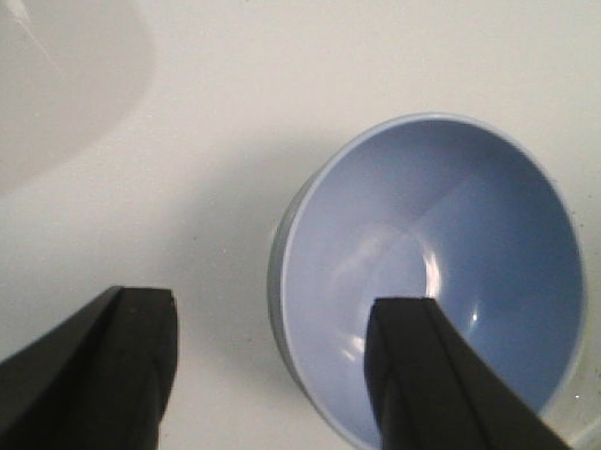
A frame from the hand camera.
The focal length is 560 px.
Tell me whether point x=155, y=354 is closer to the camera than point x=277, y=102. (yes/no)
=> Yes
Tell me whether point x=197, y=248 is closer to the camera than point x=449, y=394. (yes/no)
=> No
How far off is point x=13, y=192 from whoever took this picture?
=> 272 mm
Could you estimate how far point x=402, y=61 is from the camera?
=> 300 mm
